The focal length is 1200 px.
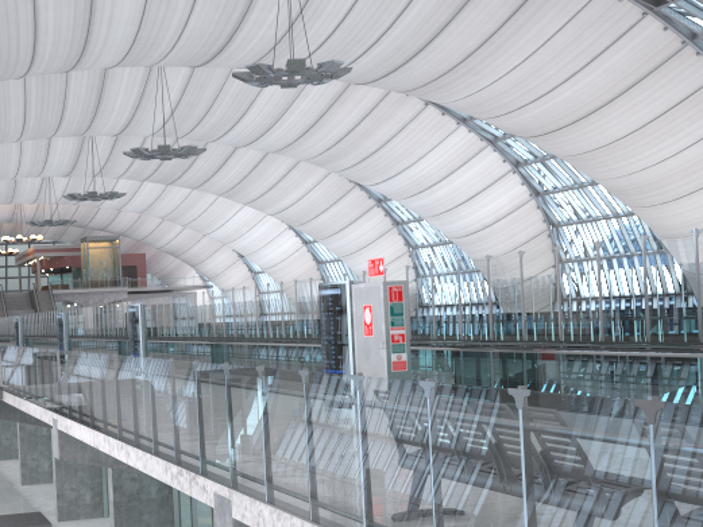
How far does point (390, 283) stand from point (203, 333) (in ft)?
63.0

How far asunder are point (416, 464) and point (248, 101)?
57360mm

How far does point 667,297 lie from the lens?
578 inches

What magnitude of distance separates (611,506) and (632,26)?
44.7m

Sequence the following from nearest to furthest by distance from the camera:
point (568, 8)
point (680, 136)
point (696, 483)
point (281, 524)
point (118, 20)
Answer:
point (696, 483) < point (281, 524) < point (118, 20) < point (568, 8) < point (680, 136)

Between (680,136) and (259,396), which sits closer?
(259,396)

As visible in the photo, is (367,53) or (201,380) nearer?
(201,380)

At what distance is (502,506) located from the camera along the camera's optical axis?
5.79 metres

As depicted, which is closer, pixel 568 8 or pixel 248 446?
pixel 248 446

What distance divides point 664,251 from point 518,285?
342cm

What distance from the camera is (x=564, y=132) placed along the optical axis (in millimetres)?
53383

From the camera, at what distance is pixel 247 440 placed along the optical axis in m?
9.55

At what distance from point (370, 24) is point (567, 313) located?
1234 inches

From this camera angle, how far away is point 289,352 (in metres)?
22.7

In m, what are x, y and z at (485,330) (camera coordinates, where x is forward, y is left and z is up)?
(18.80, -2.06, -1.05)

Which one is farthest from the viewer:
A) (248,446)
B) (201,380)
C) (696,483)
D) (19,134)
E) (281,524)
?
(19,134)

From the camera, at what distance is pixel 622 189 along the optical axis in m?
56.3

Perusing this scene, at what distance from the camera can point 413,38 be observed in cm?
4745

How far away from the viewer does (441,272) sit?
65.9 ft

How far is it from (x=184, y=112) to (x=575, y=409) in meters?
59.5

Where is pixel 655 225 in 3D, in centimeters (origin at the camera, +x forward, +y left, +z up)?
(5758, -1413, 173)

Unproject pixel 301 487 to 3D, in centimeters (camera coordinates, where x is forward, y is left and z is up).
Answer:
(841, 35, -158)

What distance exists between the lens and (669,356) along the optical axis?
1218 centimetres
